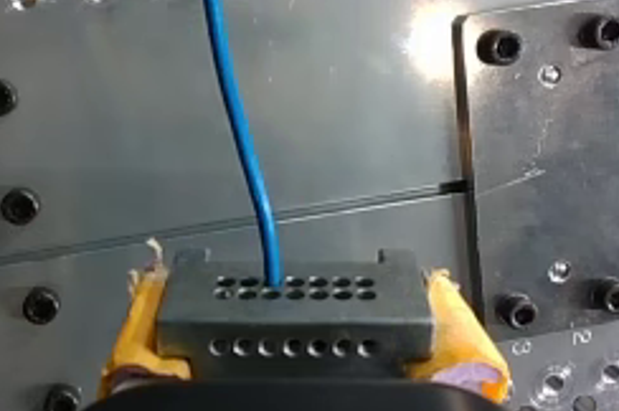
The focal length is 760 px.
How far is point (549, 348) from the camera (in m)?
0.246
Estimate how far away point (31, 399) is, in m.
0.228
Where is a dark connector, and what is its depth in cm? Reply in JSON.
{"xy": [293, 310], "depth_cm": 11.2}
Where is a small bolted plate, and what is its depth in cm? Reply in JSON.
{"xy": [539, 161], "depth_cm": 22.8}
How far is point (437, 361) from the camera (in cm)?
11.2
